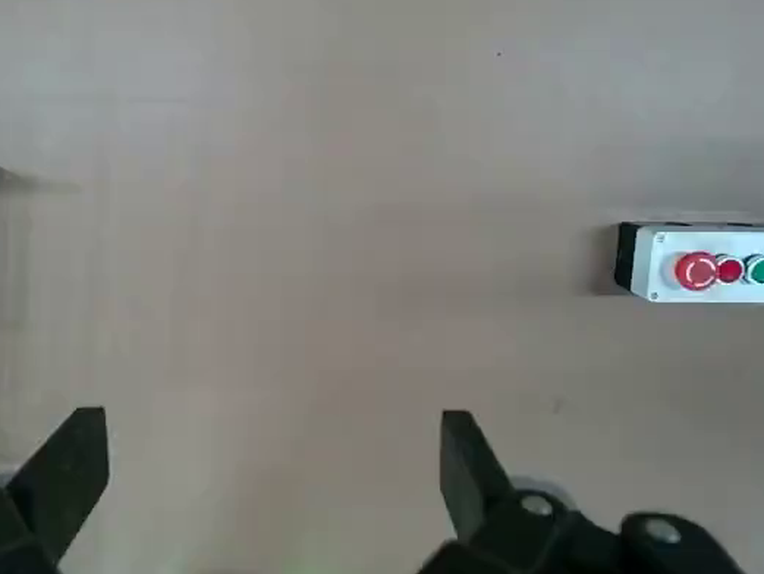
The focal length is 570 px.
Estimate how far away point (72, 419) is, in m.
0.131
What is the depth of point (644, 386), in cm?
64.6
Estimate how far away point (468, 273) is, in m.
0.626
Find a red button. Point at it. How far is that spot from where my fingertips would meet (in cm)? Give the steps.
Where the fingertips would meet: pixel (277, 419), depth: about 15.6 cm
Red button: pixel (697, 270), depth: about 53.7 cm
Ahead = object depth - fingertip depth = 53.7 - 15.6 = 38.1 cm
Right of the fingertips: about 37.9 cm
Down from the fingertips: about -1.6 cm
Straight-line distance = sqrt(ahead^2 + right^2 + down^2) = sqrt(38.1^2 + 37.9^2 + (-1.6)^2) = 53.8 cm
